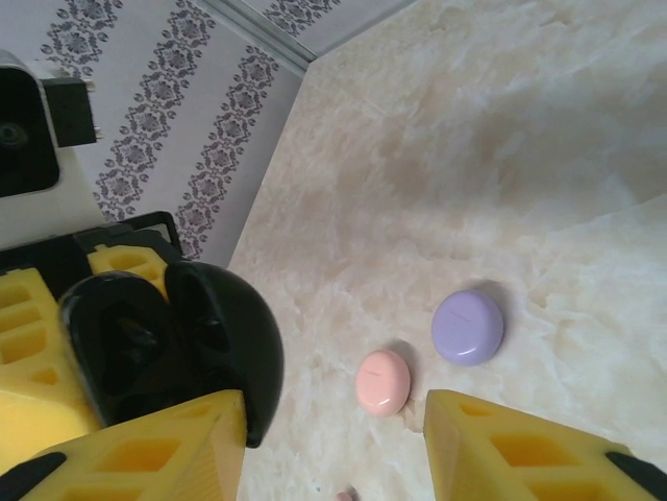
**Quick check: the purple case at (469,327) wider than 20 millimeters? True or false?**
True.

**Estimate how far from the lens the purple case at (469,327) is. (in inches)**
Depth: 10.0 inches.

